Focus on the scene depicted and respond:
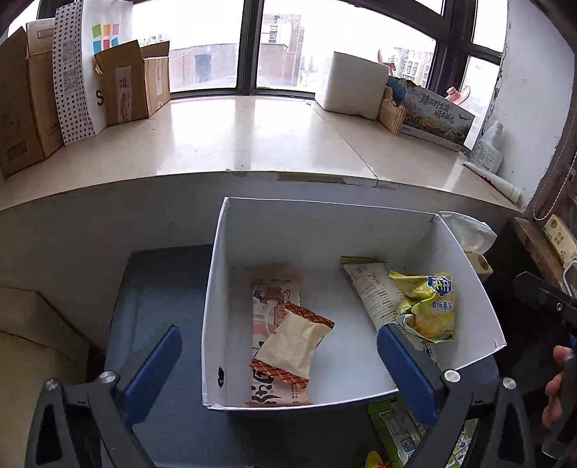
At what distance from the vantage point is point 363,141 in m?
0.43

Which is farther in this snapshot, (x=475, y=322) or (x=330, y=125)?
(x=330, y=125)

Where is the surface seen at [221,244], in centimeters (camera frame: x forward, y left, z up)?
(22.4, 6.5, -1.0)

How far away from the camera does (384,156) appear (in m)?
0.39

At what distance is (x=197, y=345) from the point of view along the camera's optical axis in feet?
0.79

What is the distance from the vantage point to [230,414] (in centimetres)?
18.8

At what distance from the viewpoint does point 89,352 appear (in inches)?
21.80

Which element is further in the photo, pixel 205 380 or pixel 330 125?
pixel 330 125

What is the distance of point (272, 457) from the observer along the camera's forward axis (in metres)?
0.16

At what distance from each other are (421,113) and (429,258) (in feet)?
1.54

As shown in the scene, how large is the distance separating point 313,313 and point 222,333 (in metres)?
0.10

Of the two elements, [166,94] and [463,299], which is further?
[166,94]

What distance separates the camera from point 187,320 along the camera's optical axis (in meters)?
0.26

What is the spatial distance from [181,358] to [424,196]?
0.42 m

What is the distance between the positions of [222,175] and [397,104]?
50.2cm

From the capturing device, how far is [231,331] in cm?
25.4

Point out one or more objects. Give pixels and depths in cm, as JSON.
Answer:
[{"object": "white box", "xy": [479, 295], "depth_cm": 20.3}]

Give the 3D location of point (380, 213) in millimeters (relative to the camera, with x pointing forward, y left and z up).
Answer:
(284, -115, 28)
